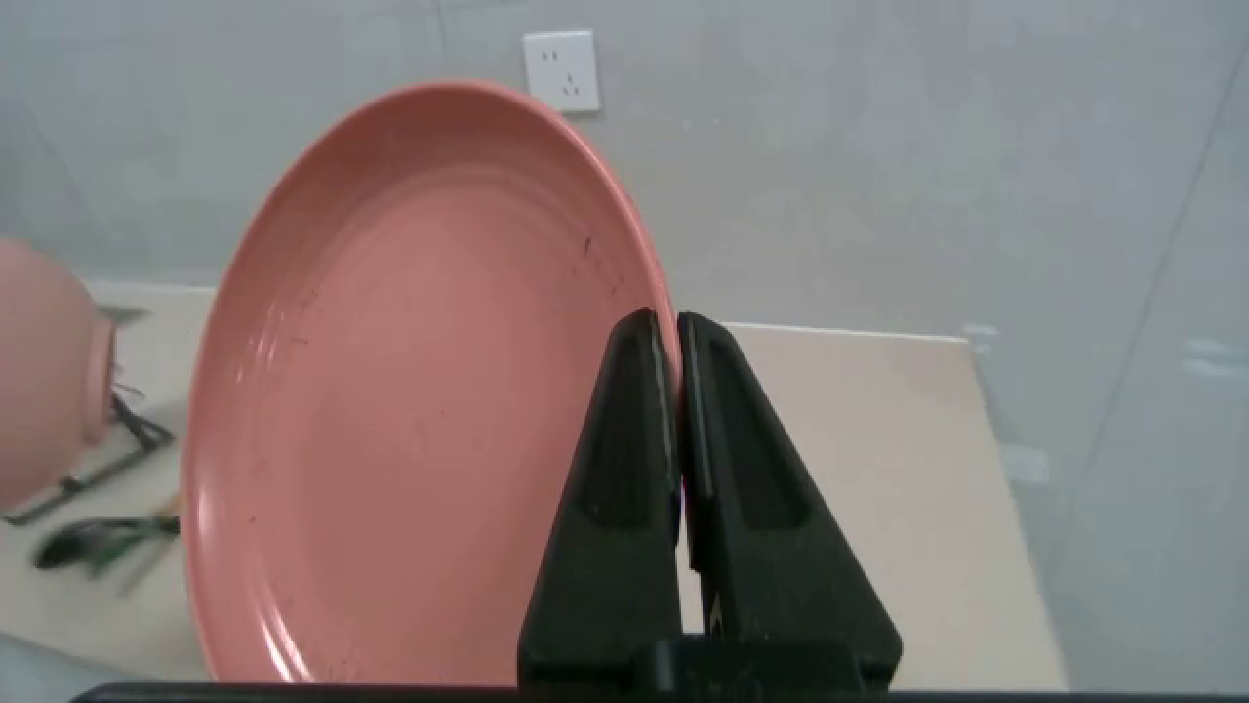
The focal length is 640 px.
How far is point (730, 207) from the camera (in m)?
0.74
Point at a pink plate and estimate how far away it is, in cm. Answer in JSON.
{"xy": [440, 272], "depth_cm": 17.2}
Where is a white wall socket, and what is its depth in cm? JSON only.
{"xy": [561, 67], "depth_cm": 71.9}
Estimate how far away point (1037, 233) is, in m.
0.67
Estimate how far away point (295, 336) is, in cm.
19.3
